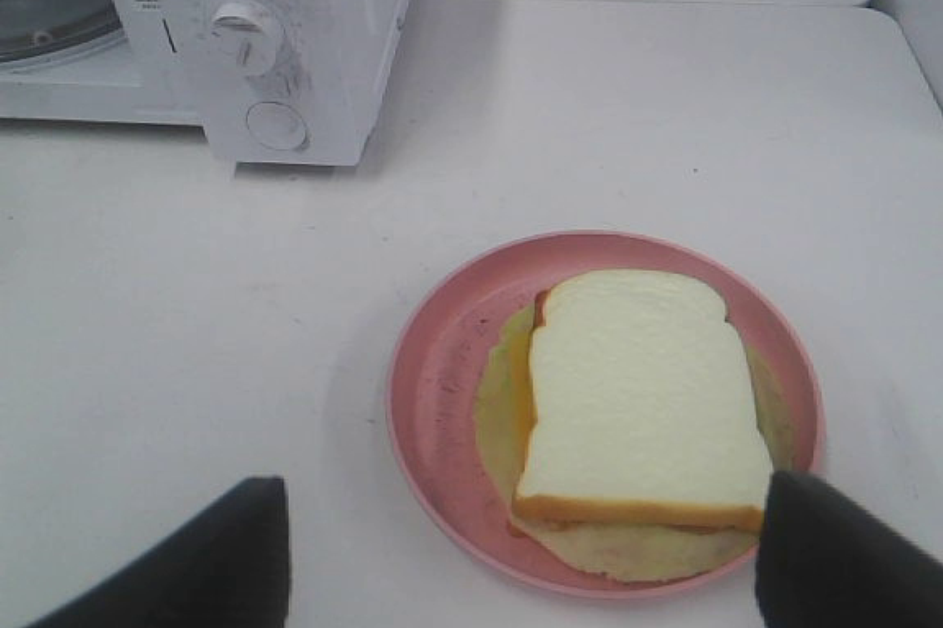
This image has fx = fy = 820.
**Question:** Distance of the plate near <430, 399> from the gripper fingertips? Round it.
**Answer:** 30 centimetres

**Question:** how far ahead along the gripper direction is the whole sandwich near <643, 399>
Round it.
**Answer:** 22 centimetres

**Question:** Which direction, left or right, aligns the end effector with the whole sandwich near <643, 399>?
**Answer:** right

